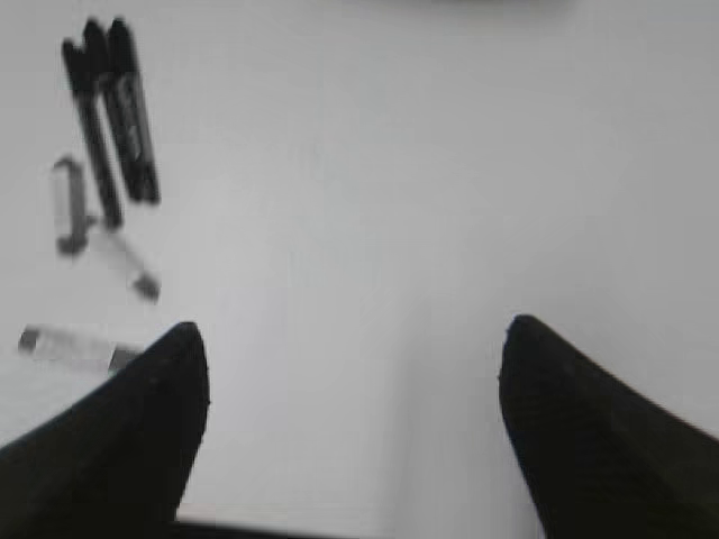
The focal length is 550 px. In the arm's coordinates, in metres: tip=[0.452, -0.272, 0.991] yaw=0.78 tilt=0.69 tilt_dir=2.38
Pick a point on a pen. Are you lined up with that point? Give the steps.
Pen: pixel (75, 62)
Where the gripper would land if it went straight down: (359, 385)
Gap right in the image ≈ -0.173 m
Gap up in the image ≈ 0.198 m
Image right, in the arm's axes = (cos(yaw), sin(yaw)) = (cos(0.78), sin(0.78)) = (0.711, 0.703)
Image up, in the arm's axes = (-sin(yaw), cos(yaw)) = (-0.703, 0.711)
Move = gap right × image right + gap up × image up = -0.173 × (0.711, 0.703) + 0.198 × (-0.703, 0.711) = (-0.262, 0.019) m
Goal = tip + move = (0.452, -0.272) + (-0.262, 0.019) = (0.190, -0.253) m
Length of the move = √((-0.262)² + 0.019²) = 0.263 m
Lined up (within 0.02 m)? 0.263 ≥ 0.02, so no
